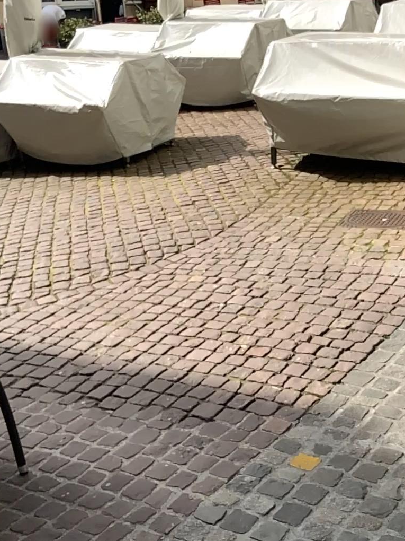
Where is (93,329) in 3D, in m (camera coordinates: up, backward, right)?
(-0.29, -4.24, -0.53)

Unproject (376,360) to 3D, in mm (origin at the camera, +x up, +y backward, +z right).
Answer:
(-389, -3600, 748)

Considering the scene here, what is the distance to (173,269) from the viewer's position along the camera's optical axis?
495cm

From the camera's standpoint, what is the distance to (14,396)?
11.9ft

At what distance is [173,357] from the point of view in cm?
386

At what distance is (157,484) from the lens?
2.88 m

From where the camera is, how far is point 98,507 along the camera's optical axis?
277 cm

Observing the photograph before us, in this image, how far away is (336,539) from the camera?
8.11 feet

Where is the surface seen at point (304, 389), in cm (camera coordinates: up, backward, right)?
(-48, -344, 42)

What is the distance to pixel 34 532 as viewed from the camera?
8.77 ft

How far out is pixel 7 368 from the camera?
3885mm

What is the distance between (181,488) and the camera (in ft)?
9.32
